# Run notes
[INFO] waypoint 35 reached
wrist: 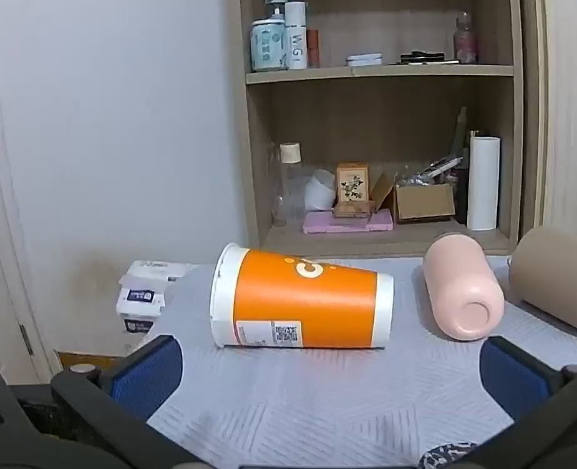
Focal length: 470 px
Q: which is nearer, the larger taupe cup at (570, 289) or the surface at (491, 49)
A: The larger taupe cup at (570, 289).
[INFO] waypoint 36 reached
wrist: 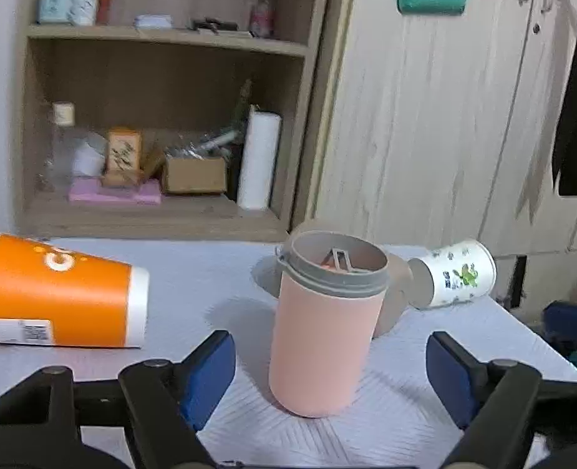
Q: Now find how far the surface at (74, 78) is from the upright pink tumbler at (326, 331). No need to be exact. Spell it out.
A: Eighty-seven centimetres.
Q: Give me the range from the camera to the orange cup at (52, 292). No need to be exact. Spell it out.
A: Twenty-eight centimetres.
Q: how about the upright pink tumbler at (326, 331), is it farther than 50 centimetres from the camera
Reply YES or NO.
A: NO.
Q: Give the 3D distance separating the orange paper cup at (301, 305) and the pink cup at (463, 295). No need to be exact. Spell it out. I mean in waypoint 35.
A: Thirteen centimetres.
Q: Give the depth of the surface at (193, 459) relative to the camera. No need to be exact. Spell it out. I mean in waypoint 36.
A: Seven centimetres.
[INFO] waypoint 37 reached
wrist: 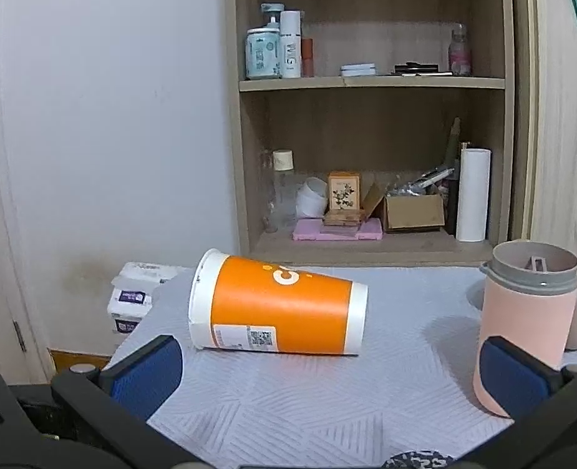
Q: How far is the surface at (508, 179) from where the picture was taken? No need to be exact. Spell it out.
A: Seventy-seven centimetres.
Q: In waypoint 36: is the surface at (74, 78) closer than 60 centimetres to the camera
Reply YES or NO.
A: NO.
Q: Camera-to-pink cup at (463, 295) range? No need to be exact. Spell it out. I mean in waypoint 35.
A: Thirty-five centimetres.
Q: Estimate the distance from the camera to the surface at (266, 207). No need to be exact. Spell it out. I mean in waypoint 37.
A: Ninety-seven centimetres.
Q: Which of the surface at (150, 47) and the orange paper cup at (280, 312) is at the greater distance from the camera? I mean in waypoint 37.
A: The surface at (150, 47).
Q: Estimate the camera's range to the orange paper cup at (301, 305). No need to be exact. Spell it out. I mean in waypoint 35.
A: Thirty-five centimetres.
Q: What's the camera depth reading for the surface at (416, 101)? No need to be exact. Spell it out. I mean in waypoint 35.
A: Ninety-nine centimetres.
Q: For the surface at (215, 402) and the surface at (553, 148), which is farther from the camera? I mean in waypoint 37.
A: The surface at (553, 148).
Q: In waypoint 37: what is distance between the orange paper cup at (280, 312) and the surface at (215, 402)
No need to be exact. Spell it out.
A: Nine centimetres.
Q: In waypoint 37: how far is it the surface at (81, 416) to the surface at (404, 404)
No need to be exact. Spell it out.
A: Twenty-eight centimetres.
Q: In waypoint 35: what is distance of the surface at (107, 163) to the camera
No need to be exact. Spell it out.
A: One hundred twenty-two centimetres.
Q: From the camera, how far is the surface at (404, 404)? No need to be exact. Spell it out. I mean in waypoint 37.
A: Thirty-one centimetres.
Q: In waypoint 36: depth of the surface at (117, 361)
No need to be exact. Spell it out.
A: Thirty-one centimetres.
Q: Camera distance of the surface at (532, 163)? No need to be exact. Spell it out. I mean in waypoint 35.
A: Seventy-two centimetres.
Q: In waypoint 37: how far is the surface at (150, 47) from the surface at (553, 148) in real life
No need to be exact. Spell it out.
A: Ninety-eight centimetres.
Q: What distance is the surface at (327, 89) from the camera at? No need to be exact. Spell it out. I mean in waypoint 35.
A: One hundred one centimetres.
